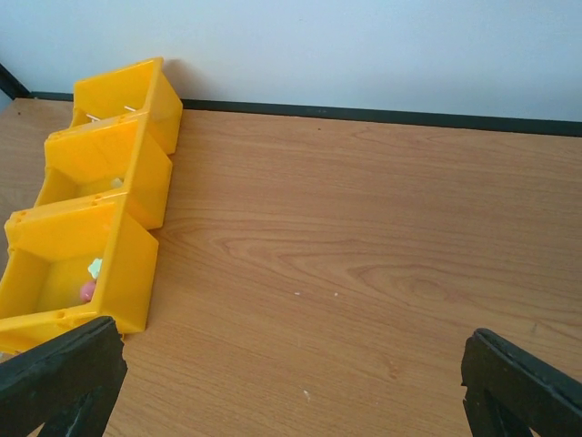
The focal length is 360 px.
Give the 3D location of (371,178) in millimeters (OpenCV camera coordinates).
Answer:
(84, -41, 376)

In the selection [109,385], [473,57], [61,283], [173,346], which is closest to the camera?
[109,385]

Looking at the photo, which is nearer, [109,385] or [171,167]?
[109,385]

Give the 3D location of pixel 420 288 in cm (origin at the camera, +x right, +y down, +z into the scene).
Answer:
(10.9, 5.9, 30.0)

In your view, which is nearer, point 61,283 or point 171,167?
point 61,283

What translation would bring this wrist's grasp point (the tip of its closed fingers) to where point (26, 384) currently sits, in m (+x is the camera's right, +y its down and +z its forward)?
(-0.047, -0.005, -0.034)

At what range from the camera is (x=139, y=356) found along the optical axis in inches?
12.96

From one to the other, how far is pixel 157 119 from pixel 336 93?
22.5cm

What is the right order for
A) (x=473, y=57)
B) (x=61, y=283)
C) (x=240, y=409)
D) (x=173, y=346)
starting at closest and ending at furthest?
(x=240, y=409)
(x=173, y=346)
(x=473, y=57)
(x=61, y=283)

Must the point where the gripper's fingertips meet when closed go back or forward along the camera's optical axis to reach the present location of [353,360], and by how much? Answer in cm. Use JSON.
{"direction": "forward", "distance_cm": 18.7}

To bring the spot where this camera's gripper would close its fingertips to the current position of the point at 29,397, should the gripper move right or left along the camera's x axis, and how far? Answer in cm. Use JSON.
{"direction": "left", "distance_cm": 4.7}

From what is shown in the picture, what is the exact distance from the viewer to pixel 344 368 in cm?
28.0

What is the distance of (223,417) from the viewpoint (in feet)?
0.928

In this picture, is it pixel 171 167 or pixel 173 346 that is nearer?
pixel 173 346

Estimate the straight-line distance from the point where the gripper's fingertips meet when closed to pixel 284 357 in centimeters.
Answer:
21.8

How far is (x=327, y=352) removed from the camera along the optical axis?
0.290 metres

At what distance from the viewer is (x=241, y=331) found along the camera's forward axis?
318 mm

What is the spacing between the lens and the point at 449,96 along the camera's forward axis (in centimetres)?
39.7

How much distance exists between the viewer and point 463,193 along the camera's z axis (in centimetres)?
33.9

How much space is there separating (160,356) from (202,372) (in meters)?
0.047

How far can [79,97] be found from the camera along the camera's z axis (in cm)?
51.1

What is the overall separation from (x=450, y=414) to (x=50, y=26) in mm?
709

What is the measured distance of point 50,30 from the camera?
1.800 ft

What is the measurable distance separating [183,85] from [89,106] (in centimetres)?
14.1

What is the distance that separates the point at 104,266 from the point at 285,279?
6.23 inches

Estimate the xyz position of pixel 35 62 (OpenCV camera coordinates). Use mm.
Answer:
(-462, -281, 637)
